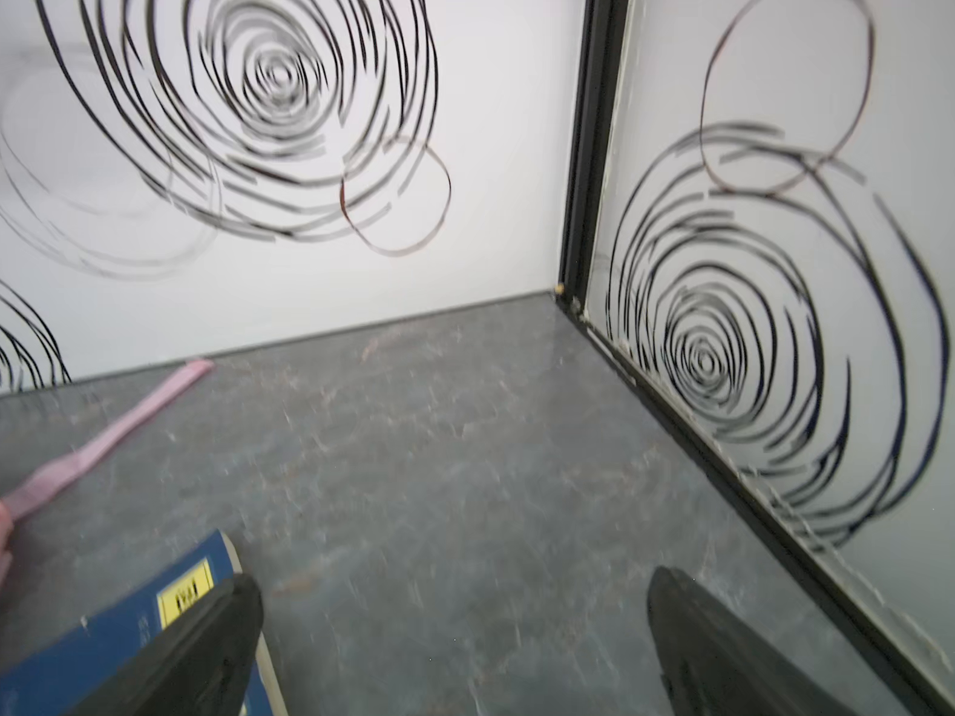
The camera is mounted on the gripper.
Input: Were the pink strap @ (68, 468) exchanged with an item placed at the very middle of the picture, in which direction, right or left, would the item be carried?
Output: left
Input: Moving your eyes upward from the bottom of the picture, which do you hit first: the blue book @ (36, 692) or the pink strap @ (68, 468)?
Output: the blue book
